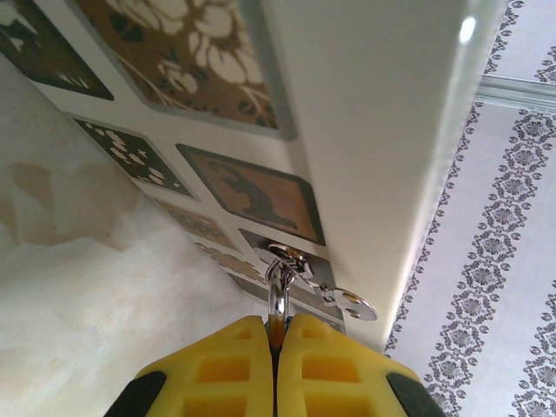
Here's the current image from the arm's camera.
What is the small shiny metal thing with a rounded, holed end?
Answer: It looks like a small key
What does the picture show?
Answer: A yellow-fingered gripper is at a small metal fitting on a pale surface decorated with brown picture panels, with patterned striped material at the right.
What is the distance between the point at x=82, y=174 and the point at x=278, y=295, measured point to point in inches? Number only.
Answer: 2.5
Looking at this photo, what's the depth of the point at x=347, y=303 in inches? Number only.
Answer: 4.3
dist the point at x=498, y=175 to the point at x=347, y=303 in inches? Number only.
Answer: 27.0
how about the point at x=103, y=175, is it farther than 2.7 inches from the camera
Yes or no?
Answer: yes
